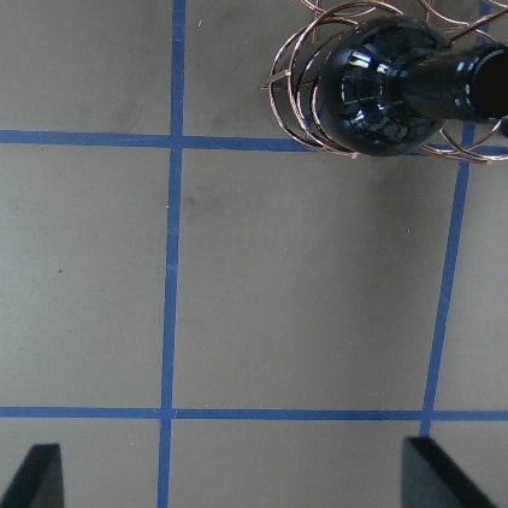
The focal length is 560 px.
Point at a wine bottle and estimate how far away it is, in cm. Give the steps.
Location: (394, 78)
Edge pixels: (399, 16), (438, 130)
Span in pixels = √((438 − 399)² + (130 − 16)²) = 120 px
Actual span ≈ 6.0 cm
Depth = focal length × actual span / span in pixels = 560 × 6.0 / 120 = 28.0 cm
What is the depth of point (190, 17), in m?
0.422
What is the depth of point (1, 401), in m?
0.487
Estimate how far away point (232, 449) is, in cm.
50.6
